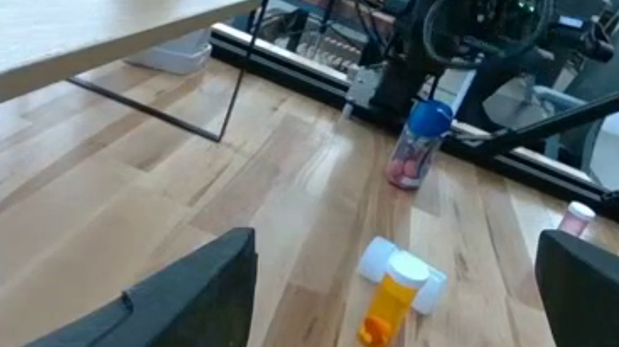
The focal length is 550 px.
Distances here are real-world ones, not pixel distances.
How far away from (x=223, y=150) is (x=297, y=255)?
15.3 centimetres

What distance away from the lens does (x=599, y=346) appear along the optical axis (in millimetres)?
82

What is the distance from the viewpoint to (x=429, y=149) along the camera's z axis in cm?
56.1

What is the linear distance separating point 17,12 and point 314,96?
531mm

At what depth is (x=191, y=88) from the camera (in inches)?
24.67

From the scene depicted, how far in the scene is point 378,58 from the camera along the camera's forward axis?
74.4 centimetres

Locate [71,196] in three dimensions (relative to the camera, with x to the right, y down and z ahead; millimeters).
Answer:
(-161, 15, 387)

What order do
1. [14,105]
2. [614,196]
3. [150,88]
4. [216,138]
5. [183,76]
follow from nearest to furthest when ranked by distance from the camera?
[14,105]
[216,138]
[150,88]
[183,76]
[614,196]

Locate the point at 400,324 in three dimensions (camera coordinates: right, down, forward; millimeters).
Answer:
(59, 96, 347)

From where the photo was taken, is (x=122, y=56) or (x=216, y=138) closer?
(x=122, y=56)

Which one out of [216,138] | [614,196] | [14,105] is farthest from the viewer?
[614,196]

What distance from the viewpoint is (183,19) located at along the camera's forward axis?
1.028 ft

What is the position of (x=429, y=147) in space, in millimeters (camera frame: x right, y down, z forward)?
(125, -27, 560)

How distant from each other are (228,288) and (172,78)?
57.4 centimetres

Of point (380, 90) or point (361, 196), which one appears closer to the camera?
point (361, 196)

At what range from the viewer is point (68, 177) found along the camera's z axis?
40.3cm

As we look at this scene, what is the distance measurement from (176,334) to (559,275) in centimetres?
6.6

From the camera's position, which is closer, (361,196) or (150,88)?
(361,196)

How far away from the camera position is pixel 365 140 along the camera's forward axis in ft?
2.190

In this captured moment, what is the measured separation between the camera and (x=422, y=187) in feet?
1.973

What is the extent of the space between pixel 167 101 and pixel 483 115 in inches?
16.56

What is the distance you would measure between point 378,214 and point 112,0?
0.308m

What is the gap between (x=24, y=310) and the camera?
293 millimetres
